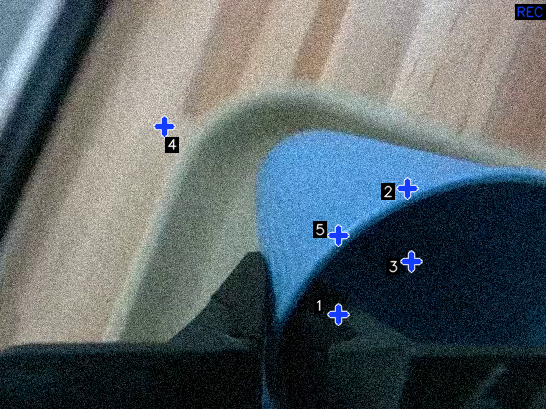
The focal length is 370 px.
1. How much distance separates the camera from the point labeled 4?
244mm
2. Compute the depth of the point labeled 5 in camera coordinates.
71mm
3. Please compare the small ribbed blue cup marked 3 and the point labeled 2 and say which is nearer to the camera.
the point labeled 2
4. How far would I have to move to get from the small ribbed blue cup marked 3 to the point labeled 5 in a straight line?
81mm
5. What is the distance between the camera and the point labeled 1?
70mm
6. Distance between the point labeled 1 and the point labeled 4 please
207mm
